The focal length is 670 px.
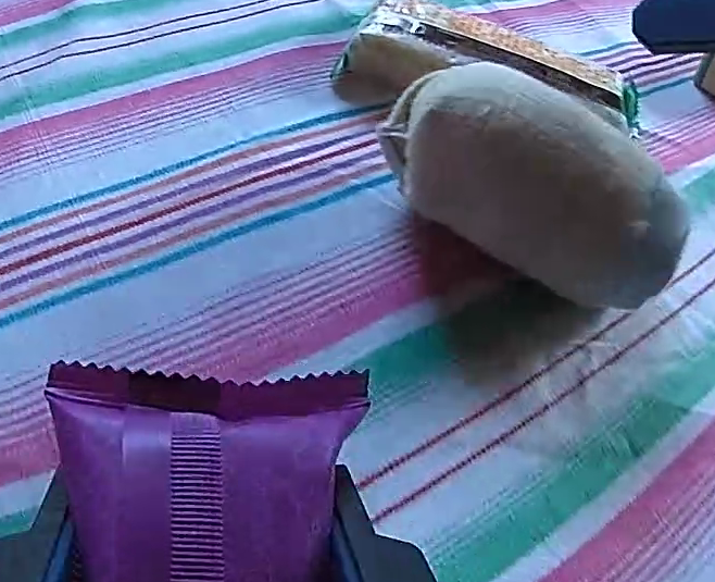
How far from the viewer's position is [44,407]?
5.00 inches

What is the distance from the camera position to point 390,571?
0.086 meters

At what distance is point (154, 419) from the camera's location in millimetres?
96

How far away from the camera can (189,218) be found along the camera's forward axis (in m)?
0.168

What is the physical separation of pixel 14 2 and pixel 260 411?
8.64 inches

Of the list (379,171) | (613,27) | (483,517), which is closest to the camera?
(483,517)

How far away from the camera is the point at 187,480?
9.0 centimetres

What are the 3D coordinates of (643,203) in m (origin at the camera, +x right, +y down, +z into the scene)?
(0.064, -0.019, 0.137)

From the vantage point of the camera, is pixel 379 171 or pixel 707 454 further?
pixel 379 171

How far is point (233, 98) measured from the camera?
20.3cm

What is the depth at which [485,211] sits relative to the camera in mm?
149

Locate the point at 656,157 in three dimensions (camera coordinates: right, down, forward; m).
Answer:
(0.114, -0.049, 0.229)

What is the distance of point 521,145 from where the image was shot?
14.1 centimetres

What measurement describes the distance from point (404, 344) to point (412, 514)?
41 millimetres

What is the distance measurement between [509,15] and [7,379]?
0.827 feet

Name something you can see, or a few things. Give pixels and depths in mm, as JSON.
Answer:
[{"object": "purple snack packet", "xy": [199, 528], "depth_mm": 87}]

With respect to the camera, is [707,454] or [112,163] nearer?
[707,454]

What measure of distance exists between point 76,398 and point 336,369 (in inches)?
2.51
